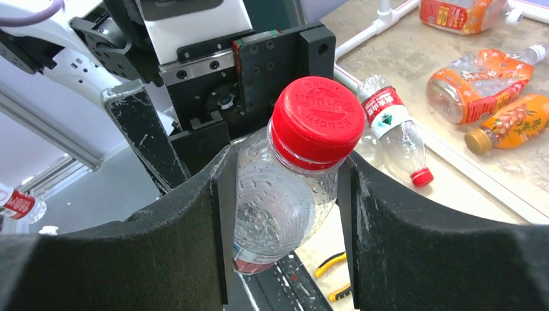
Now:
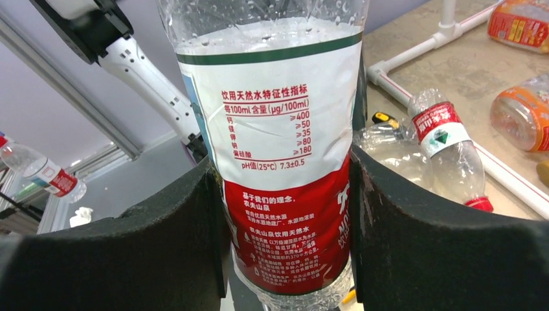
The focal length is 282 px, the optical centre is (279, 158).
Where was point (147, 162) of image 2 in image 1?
[110, 171]
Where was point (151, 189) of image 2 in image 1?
[119, 197]
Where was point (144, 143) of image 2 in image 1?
[103, 152]
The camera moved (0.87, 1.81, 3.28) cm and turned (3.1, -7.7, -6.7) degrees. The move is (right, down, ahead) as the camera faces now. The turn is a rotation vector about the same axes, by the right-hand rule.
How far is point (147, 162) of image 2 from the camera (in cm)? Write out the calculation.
In image 1: (110, 171)
Lens distortion: small
With the camera's turn undone = (110, 171) rotated by (-3.1, 7.7, 6.7) degrees = (156, 169)
Parallax in x = 156 - 147 = 9 px, too small to triangulate
Depth ≈ 76.9 cm
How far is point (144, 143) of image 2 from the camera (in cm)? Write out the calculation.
In image 1: (103, 152)
Lens distortion: small
With the camera's turn undone = (103, 152) rotated by (-3.1, 7.7, 6.7) degrees = (153, 150)
Parallax in x = 153 - 144 = 9 px, too small to triangulate
Depth ≈ 79.3 cm
